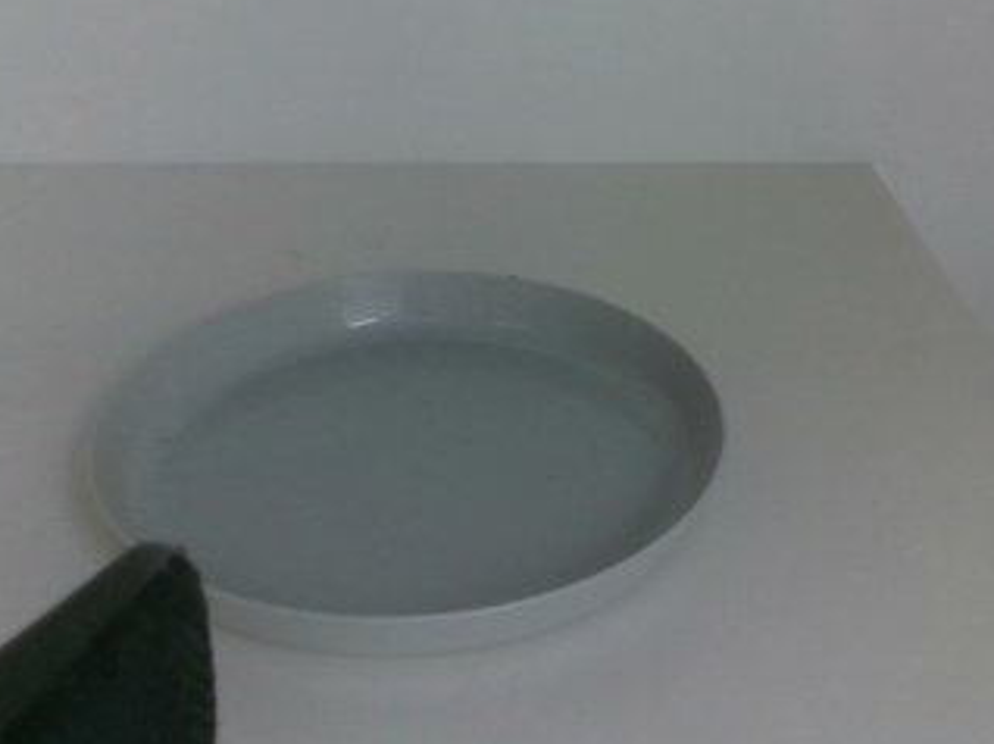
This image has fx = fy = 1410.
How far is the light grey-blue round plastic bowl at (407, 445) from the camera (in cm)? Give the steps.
Real span ≈ 18.2 cm
Edges: (92, 462), (714, 462)
Span in the image = 714 - 92 = 622 px
Depth = focal length × real span / span in the image = 1410 × 18.2 / 622 = 41.3 cm
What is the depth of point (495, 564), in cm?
38.8
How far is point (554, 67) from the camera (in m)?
0.628
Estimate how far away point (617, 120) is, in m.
0.642
